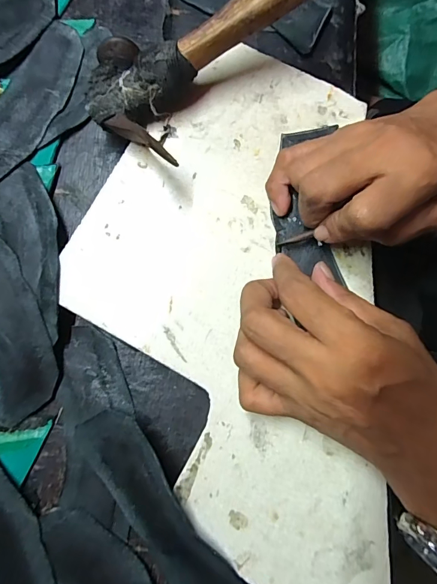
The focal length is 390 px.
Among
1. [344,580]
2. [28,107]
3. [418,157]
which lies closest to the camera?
[418,157]

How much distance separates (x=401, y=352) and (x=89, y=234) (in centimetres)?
19.3

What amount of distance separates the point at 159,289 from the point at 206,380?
0.207ft

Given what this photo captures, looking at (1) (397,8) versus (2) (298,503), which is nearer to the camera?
(2) (298,503)

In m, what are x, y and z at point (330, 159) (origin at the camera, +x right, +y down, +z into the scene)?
(0.061, -0.073, 0.207)

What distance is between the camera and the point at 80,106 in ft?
0.90

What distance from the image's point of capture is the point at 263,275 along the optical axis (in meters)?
0.25

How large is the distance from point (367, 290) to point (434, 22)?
846mm

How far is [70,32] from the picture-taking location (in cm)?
27.5

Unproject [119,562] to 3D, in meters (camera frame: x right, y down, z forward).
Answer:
(-0.061, 0.161, 0.252)

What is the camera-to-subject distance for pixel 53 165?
27.0 cm

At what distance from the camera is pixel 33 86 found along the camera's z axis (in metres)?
0.27

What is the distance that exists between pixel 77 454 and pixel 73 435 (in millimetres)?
12

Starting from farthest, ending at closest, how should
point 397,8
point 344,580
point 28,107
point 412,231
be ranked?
point 397,8 → point 28,107 → point 344,580 → point 412,231

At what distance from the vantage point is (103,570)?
0.828 feet

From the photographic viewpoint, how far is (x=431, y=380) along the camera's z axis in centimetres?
19.4

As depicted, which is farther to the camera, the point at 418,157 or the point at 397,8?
the point at 397,8

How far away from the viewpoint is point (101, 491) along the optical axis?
0.26m

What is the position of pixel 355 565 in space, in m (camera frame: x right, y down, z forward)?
(0.076, 0.149, 0.237)

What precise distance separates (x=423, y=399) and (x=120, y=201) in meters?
0.20

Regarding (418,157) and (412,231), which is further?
(412,231)

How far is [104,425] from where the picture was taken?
0.820ft

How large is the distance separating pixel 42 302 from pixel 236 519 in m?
0.17
